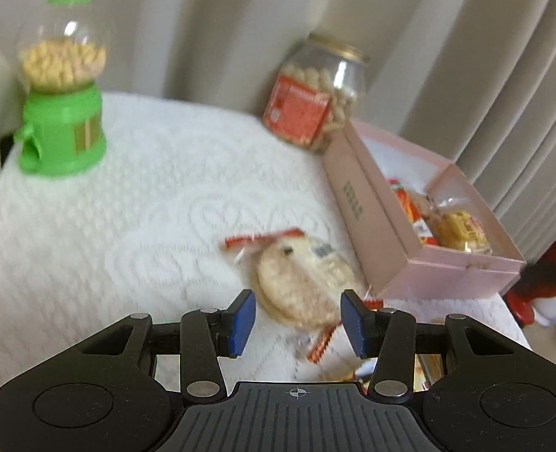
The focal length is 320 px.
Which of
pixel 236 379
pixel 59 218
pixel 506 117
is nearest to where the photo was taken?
pixel 236 379

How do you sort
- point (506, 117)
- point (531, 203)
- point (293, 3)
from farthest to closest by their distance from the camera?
point (531, 203) > point (506, 117) > point (293, 3)

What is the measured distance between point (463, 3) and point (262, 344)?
529 millimetres

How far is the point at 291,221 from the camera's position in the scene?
0.288 metres

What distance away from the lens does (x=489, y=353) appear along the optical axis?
0.226 feet

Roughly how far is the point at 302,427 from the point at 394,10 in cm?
46.2

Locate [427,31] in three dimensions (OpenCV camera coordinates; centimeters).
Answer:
(21.5, -28.5, 36.6)

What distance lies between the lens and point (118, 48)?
29.4 centimetres

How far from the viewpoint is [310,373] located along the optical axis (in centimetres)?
18.6

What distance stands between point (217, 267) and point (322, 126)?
232 mm

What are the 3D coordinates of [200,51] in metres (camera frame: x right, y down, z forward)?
(-0.103, -0.222, 0.357)

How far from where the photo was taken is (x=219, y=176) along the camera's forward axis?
292 mm

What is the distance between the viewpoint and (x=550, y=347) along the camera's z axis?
3.843 ft

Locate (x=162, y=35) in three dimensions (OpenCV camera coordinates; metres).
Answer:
(-0.142, -0.224, 0.314)

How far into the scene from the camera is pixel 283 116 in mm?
375

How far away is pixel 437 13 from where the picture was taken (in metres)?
0.342

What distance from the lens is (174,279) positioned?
0.657 ft

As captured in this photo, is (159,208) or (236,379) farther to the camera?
(159,208)

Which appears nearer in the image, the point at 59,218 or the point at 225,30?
the point at 59,218

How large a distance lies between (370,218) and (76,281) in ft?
0.782

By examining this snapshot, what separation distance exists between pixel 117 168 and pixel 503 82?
52.8 cm

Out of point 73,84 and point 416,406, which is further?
point 73,84

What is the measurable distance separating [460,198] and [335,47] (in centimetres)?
26.3
